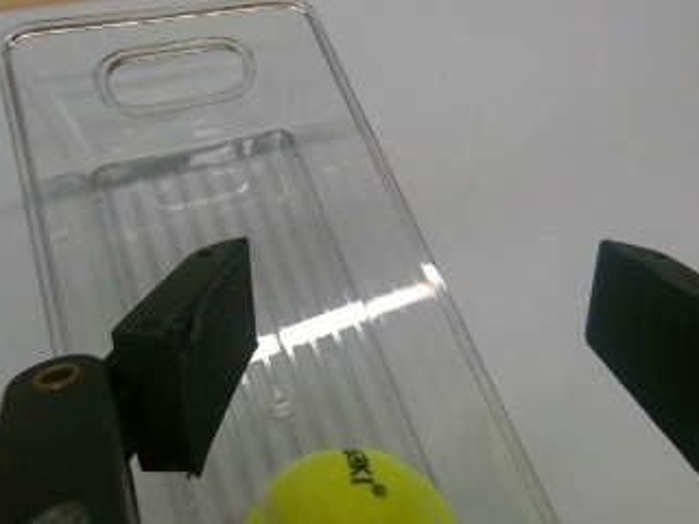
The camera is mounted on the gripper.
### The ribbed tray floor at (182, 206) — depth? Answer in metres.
0.222 m

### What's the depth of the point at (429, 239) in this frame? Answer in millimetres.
231 mm

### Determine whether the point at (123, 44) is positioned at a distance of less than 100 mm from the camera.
nope

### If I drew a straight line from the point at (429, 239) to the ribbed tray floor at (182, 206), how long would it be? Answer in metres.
0.117 m

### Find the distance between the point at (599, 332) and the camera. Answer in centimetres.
9.8 cm

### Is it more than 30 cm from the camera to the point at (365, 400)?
nope

